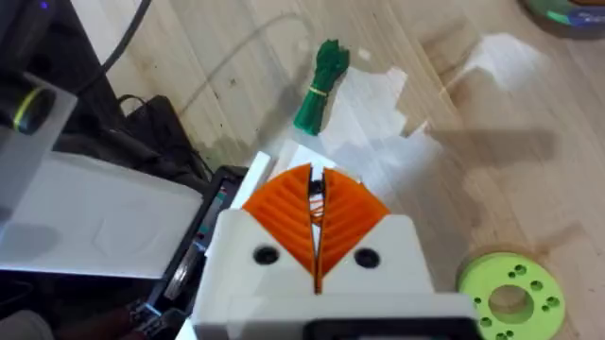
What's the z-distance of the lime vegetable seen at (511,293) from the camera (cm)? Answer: I'd say 34.0 cm.
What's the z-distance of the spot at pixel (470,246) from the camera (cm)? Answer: I'd say 35.1 cm.
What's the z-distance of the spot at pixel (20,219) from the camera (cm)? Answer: I'd say 16.5 cm.
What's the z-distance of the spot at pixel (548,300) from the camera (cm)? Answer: I'd say 32.3 cm.
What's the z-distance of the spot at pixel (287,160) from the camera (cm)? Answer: I'd say 21.5 cm.
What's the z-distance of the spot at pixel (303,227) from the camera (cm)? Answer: I'd say 15.3 cm.
